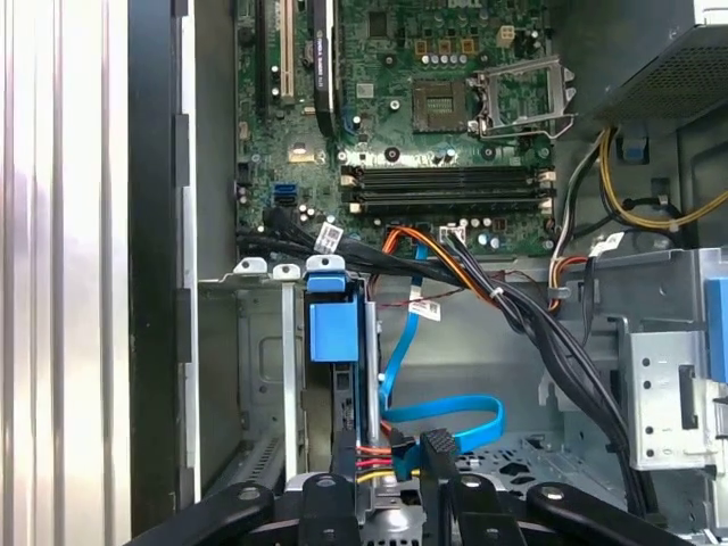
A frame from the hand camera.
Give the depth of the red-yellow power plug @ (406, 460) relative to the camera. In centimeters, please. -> 15.4
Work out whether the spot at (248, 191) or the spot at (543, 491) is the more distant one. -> spot at (248, 191)
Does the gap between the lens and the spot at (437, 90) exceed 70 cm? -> No.
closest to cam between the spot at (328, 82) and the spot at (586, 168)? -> spot at (328, 82)
